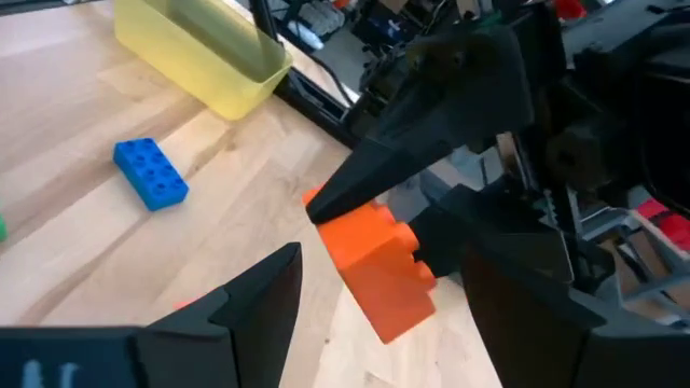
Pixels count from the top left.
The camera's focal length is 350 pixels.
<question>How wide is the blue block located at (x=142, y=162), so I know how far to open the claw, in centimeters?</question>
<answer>The blue block located at (x=142, y=162): about 3.4 cm.</answer>
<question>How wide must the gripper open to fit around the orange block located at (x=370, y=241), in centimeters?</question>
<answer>1.9 cm wide.</answer>
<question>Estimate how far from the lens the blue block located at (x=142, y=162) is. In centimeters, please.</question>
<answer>I'd say 29.2 cm.</answer>
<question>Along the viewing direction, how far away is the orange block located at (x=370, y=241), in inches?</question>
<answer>Somewhere near 3.9 in.</answer>
